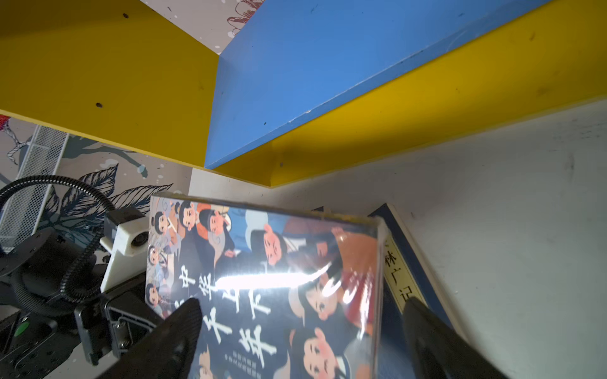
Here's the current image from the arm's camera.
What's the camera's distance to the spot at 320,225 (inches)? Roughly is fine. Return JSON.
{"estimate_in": 5}
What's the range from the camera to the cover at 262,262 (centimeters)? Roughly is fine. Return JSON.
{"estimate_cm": 15}
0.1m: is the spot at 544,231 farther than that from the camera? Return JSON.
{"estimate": true}
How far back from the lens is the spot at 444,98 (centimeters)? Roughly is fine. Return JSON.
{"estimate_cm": 24}
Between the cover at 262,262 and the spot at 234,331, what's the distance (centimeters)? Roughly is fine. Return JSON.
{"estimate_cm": 6}
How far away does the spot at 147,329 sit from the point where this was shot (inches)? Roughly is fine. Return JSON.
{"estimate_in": 9}
